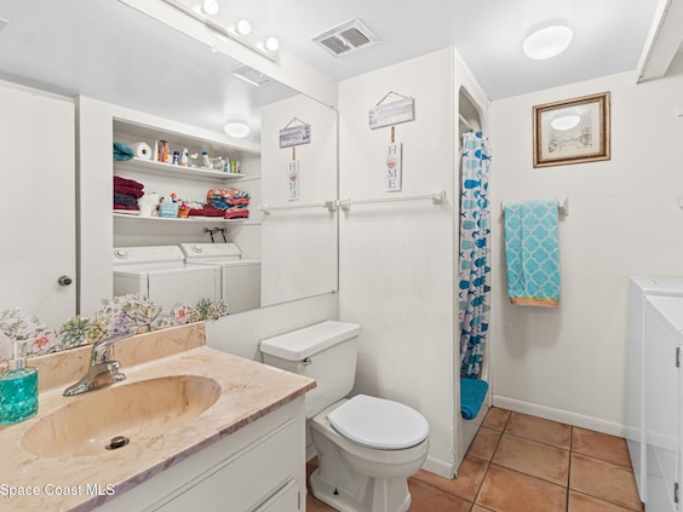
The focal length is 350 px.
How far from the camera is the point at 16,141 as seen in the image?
100 cm

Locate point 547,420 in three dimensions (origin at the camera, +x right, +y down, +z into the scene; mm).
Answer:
(1438, 1148, 2471)

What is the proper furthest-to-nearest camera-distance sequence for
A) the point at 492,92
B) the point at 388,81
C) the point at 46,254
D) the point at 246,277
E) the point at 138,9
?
1. the point at 492,92
2. the point at 388,81
3. the point at 246,277
4. the point at 138,9
5. the point at 46,254

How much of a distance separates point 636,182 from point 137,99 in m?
2.70

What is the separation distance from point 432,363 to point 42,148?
1899 mm

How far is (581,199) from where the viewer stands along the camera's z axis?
7.63 feet

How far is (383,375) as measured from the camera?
211cm

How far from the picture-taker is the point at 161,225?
4.48ft

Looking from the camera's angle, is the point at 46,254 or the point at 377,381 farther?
the point at 377,381

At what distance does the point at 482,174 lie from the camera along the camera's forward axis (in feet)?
7.03

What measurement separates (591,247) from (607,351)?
68 centimetres

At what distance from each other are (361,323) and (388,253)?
47 cm

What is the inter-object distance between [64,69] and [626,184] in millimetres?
2854

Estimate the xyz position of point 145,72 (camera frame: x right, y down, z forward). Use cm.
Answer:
(-75, -71, 135)

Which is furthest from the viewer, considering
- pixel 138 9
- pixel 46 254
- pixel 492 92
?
pixel 492 92

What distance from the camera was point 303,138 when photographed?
208cm

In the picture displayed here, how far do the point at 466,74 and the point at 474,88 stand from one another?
19cm

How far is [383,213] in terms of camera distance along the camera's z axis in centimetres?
209

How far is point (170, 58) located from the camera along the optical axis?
1.44 metres

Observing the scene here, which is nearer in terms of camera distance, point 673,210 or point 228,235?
point 228,235

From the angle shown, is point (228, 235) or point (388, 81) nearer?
point (228, 235)

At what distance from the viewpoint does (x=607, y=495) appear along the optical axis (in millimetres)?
1747

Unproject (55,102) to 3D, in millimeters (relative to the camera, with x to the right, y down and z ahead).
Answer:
(-881, -473, 1072)
